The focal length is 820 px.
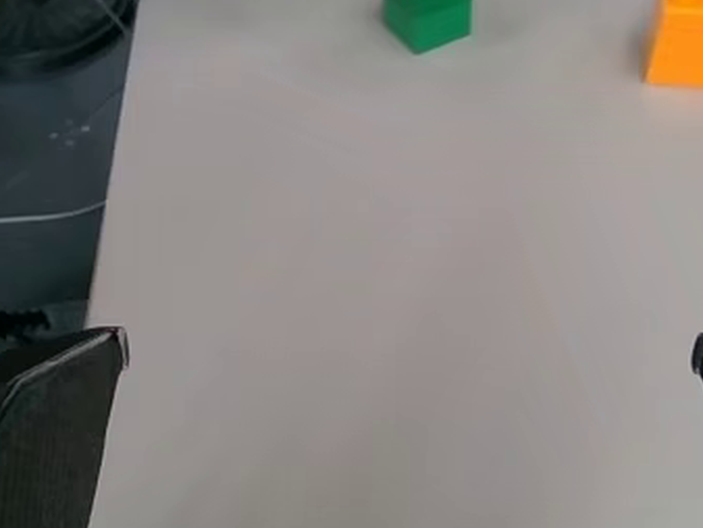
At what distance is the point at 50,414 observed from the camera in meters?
0.079

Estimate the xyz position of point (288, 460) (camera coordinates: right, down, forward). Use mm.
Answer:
(-20, 61, 252)

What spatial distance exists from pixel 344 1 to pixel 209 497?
271 mm

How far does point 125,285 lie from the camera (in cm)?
31.0

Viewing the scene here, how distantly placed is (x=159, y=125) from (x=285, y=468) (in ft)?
0.618

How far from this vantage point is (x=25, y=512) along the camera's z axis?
0.071 m

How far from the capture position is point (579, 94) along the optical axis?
0.355 meters

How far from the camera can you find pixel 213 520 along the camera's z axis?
0.793 ft

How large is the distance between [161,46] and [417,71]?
0.133m

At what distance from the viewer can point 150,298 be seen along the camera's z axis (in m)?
0.305

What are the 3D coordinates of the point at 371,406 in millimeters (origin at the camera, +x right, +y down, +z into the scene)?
(6, 46, 261)

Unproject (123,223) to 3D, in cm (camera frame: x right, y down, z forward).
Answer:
(-9.2, -1.6, 33.4)

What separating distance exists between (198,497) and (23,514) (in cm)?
18.5

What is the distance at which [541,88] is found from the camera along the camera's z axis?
1.184 ft

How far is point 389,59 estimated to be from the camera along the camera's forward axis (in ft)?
1.263

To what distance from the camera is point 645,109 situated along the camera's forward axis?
344 millimetres
